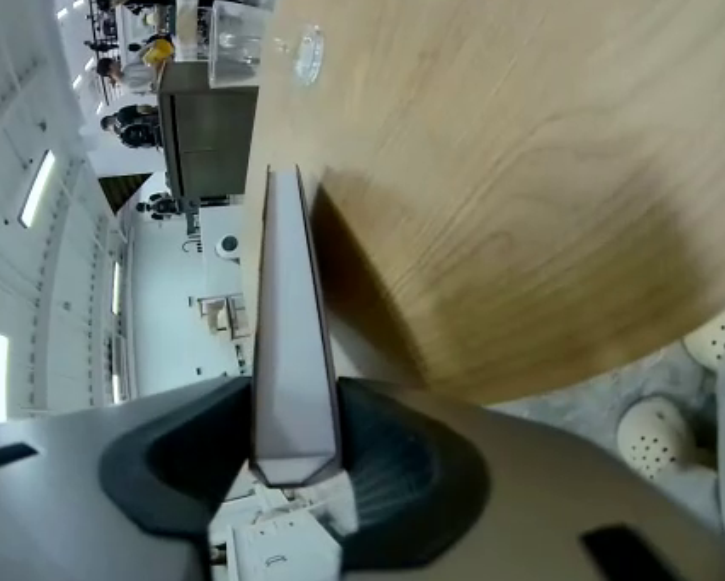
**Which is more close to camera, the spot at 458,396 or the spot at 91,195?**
The spot at 458,396

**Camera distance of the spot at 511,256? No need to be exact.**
Roughly 11cm

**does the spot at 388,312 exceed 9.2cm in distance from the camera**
Yes

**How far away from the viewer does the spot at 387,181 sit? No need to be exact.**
Roughly 16cm

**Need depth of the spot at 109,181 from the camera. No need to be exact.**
Roughly 292cm

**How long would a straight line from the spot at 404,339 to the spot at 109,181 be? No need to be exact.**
Roughly 570cm

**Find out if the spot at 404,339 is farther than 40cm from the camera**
No

